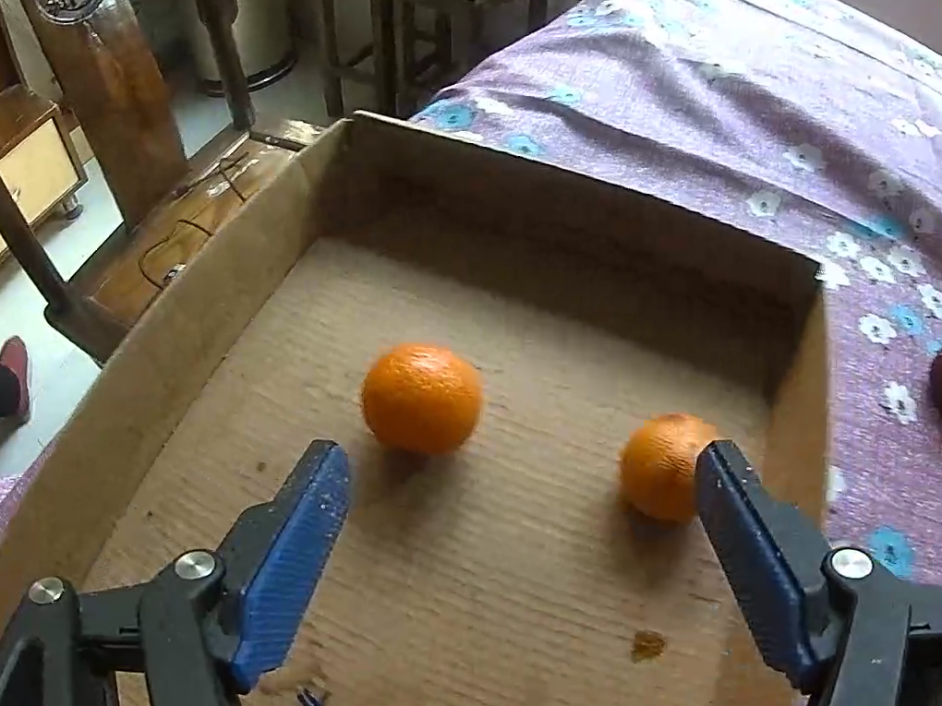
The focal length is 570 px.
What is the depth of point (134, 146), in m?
0.538
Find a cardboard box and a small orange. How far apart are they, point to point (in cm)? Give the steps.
Cardboard box: at (491, 584), depth ≈ 15.1 cm
Small orange: at (420, 392), depth ≈ 15.3 cm
Difference across the image ≈ 6.1 cm
Depth difference = 15.3 - 15.1 = 0.2 cm
Straight-line distance = sqrt(difference across the image^2 + depth difference^2) = sqrt(6.1^2 + 0.2^2) = 6.1 cm
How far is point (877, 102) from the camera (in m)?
0.407
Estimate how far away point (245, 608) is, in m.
0.064
